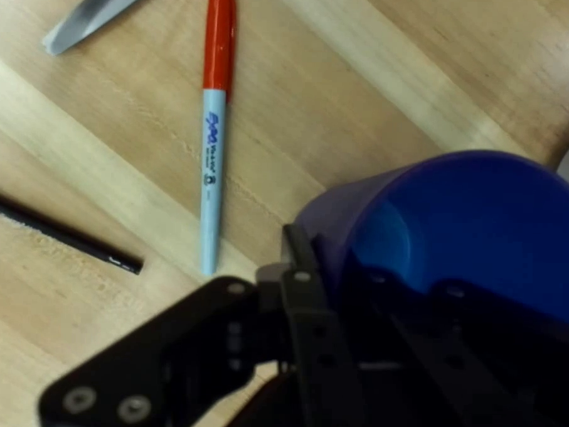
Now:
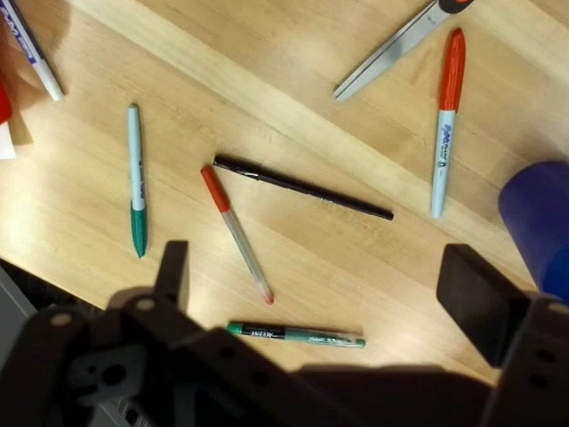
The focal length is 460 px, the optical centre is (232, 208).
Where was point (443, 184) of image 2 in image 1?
[213, 215]
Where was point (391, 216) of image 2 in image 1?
[141, 270]
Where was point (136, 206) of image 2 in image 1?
out of view
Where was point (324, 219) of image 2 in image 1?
[33, 266]
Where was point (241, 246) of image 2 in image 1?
out of view
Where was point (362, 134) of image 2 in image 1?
[93, 120]
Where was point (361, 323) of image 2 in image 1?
out of view
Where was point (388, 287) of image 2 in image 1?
hidden
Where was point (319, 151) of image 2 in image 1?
[25, 142]
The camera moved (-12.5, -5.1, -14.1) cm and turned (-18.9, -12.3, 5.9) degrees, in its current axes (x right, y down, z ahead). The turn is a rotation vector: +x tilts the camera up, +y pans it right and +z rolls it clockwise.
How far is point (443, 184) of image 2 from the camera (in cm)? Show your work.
Match in image 1: (213, 215)
Lens distortion: small
With the camera's turn undone = (213, 215) rotated by (18.9, 12.3, -5.9) degrees = (308, 54)
Disparity in x = 308 - 443 = -135 px
Pixels from centre = 308 - 232 = 76 px
Depth = (focal length * move right - pixels from centre * move ahead) / disparity = (460 * (-12.5) - 76 * (-14.1)) / (-135) = (-5750 - (-1071.6)) / (-135) = -4678.4 / (-135) = 34.7 cm
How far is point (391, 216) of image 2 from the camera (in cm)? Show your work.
Match in image 1: (141, 270)
Lens distortion: small
With the camera's turn undone = (141, 270) rotated by (18.9, 12.3, -5.9) degrees = (240, 121)
Disparity in x = 240 - 391 = -151 px
Pixels from centre = 240 - 232 = 8 px
Depth = (focal length * move right - pixels from centre * move ahead) / disparity = (460 * (-12.5) - 8 * (-14.1)) / (-151) = (-5750 - (-112.8)) / (-151) = -5637.2 / (-151) = 37.3 cm
